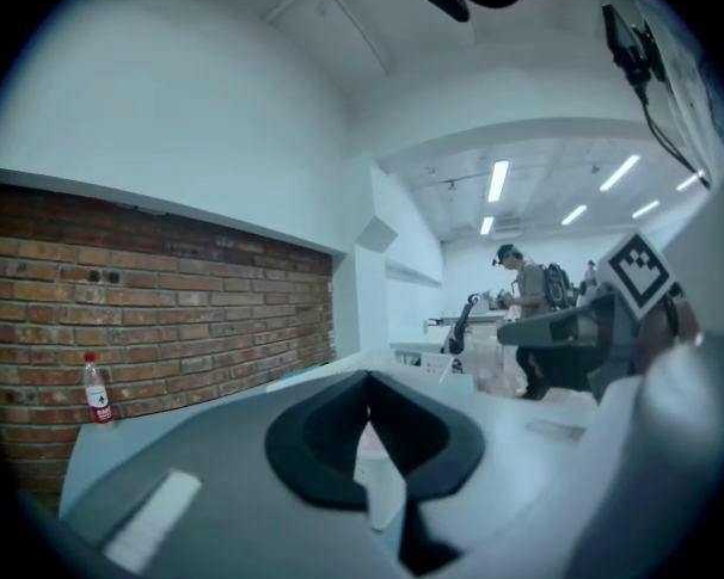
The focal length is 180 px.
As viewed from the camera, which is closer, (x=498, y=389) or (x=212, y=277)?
(x=212, y=277)

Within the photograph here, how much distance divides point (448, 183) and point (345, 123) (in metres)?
2.302

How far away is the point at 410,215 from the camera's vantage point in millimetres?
2708

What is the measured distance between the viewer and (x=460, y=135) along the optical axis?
0.863 m

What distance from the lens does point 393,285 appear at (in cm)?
216.7

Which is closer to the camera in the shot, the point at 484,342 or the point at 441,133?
the point at 441,133

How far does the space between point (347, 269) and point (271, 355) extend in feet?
2.143

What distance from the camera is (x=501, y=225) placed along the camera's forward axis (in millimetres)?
4123

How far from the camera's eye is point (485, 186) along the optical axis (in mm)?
2770

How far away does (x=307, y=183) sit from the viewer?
0.857 m

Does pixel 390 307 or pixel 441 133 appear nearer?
pixel 441 133

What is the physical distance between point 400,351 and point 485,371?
1.803 meters

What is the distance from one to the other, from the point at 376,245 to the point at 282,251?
684 millimetres

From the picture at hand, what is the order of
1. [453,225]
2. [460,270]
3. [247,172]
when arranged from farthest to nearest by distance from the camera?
[460,270]
[453,225]
[247,172]

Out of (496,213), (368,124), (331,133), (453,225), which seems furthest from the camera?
(453,225)

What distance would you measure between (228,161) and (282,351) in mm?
856

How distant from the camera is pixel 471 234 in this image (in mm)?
4821

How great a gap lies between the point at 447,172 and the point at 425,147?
2018 millimetres

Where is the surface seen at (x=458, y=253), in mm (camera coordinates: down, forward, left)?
(-1114, 5197, -3026)

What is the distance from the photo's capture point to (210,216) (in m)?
0.491

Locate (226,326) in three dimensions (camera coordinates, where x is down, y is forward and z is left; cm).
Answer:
(15.1, 61.1, 53.4)

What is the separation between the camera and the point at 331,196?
3.383 ft

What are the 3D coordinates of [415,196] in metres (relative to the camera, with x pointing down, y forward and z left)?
(-1.847, 3.235, -1.055)
